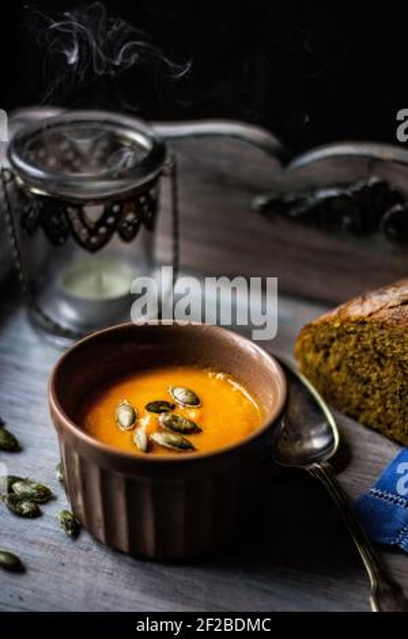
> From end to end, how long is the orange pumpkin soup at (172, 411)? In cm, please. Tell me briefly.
7.2 cm or so.
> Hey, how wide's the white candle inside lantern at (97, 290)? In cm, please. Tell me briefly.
Probably around 3.4 cm.
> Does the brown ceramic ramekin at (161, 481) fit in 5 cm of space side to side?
no
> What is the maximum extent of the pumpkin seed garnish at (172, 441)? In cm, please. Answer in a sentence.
It's about 1.8 cm long.
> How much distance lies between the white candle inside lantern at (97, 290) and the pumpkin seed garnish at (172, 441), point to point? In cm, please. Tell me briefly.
About 16.1 cm apart.
